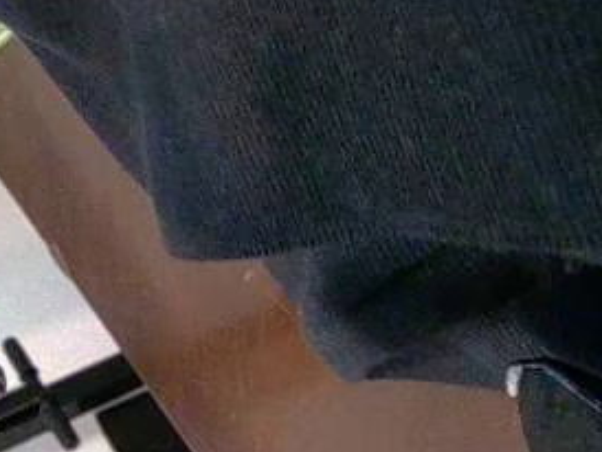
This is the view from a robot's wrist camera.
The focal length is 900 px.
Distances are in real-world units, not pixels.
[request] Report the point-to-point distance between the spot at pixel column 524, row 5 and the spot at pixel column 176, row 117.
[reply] 4.3 cm.
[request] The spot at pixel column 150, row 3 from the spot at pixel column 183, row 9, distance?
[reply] 0.5 cm.
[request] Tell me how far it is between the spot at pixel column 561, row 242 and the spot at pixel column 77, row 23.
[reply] 6.1 cm.
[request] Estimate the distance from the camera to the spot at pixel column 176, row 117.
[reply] 10.1 cm.
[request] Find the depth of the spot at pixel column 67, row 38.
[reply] 10.8 cm.
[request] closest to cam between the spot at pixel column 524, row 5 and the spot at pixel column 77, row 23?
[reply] The spot at pixel column 524, row 5.
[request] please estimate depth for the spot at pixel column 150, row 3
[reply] 9.6 cm.
